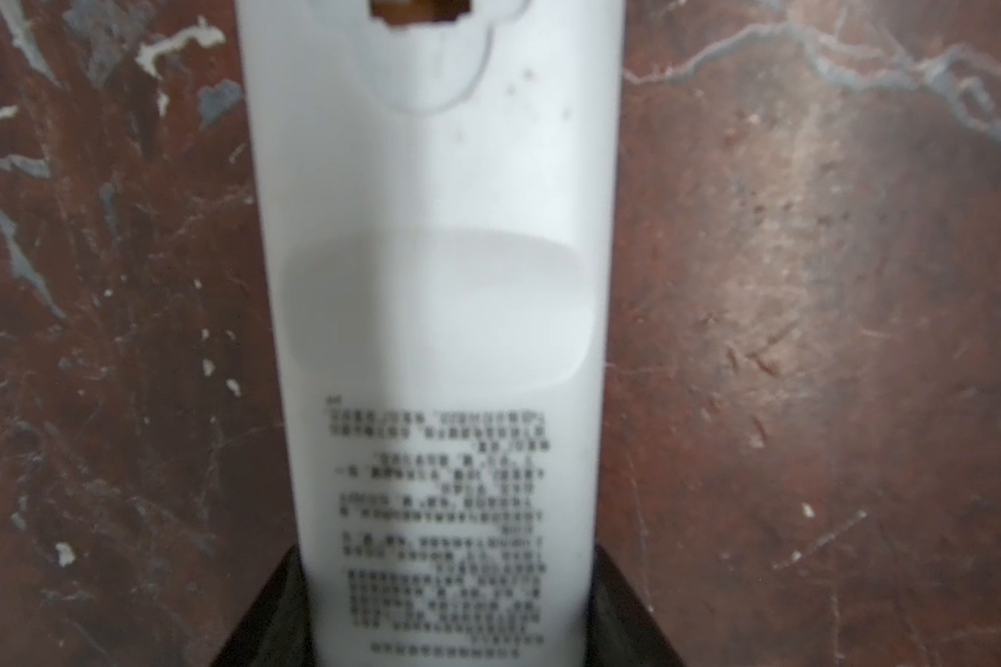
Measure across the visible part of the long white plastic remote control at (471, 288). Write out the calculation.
Actual size ≈ 4.6 cm
Endpoints: (270, 288), (607, 288)
Apparent size = 607 − 270 = 337 px
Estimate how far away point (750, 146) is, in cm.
7.4
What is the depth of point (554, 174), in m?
0.062
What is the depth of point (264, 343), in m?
0.094
